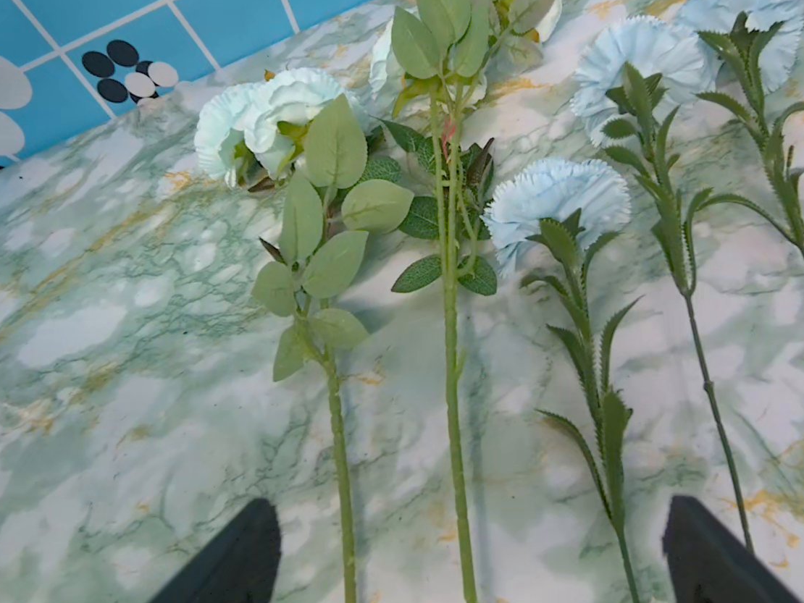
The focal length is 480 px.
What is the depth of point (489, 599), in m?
0.191
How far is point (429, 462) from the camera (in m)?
0.225
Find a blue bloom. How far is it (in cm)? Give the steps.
Location: (559, 187)
Endpoints: (488, 228), (626, 183)
Size in the image = √((626 - 488)² + (228 - 183)²) = 145 px
Actual size ≈ 6.7 cm
Depth = focal length × actual size / size in the image = 480 × 6.7 / 145 = 22.2 cm
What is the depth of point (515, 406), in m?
0.228
